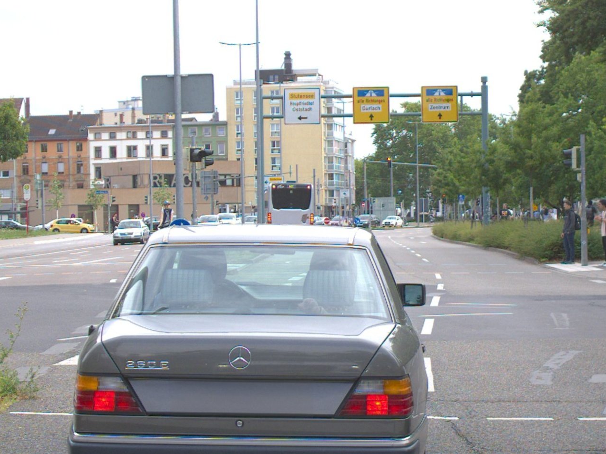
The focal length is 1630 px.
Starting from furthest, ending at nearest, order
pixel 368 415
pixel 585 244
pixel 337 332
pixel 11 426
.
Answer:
1. pixel 585 244
2. pixel 11 426
3. pixel 337 332
4. pixel 368 415

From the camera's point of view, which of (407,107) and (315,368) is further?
(407,107)

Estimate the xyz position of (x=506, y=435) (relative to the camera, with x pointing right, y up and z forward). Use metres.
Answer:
(1.40, -1.42, 11.28)

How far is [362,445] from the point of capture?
6.82 m

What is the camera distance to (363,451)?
268 inches

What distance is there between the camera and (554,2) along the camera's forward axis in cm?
6705

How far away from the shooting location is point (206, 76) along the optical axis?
3965 cm

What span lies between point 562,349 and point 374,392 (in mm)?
11224

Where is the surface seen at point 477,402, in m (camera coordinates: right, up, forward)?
(1.40, -1.40, 13.13)

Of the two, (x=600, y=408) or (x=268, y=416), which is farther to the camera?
(x=600, y=408)

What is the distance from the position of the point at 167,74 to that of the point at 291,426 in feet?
109

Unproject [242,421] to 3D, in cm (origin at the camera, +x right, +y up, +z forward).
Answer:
(-25, -80, 676)

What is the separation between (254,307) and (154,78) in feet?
102

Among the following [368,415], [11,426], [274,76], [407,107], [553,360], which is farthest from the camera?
[407,107]

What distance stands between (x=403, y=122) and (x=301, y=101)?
194 inches

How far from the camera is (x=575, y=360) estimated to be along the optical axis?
16.6 meters

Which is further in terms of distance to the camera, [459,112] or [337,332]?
[459,112]

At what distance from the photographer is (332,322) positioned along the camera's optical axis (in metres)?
7.63

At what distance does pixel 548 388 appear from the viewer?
14.1m

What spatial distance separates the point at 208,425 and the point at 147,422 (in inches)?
10.1

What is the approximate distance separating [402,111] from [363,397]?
71099 millimetres

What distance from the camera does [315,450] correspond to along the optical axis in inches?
268

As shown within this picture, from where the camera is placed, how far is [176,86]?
39.7 metres
